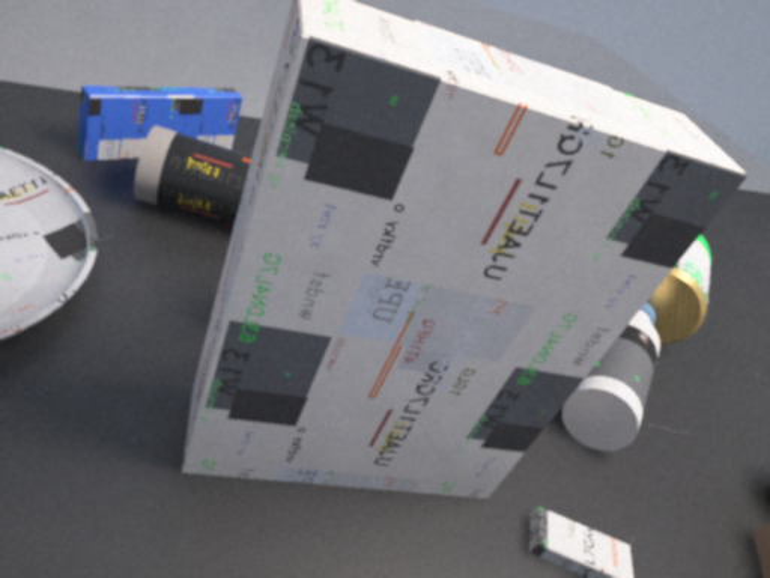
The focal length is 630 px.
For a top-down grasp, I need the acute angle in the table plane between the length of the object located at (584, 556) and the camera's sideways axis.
13°
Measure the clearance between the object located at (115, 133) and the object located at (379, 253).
22.2 cm
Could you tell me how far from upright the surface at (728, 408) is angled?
90°
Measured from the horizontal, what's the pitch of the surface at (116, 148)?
90°
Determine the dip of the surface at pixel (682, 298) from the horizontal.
90°
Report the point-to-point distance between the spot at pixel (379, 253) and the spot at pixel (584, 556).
21.9 cm
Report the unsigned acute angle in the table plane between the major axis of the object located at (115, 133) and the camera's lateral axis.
40°
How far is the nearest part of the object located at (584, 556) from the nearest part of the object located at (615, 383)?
6.8 cm
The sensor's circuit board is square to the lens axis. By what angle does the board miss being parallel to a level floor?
54°
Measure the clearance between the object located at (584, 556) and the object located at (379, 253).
2.7 cm
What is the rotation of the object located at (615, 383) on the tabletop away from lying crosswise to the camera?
60°
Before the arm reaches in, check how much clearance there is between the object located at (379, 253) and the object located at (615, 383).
6.7 cm
